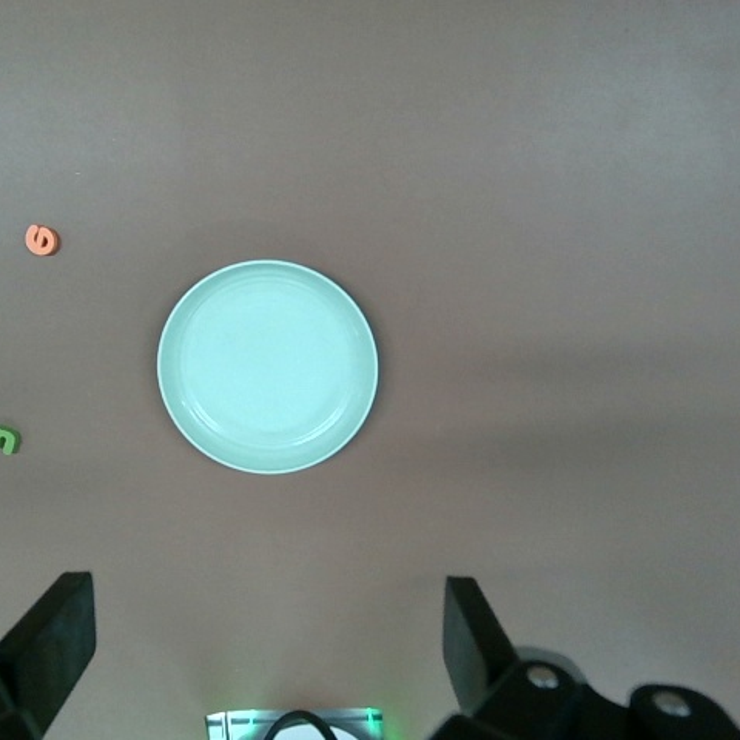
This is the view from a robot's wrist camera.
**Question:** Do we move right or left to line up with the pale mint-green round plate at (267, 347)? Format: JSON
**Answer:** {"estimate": "left"}

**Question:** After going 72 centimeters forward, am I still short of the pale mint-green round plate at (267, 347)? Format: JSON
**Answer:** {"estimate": false}

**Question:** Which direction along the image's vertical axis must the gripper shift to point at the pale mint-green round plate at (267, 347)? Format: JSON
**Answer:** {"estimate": "up"}

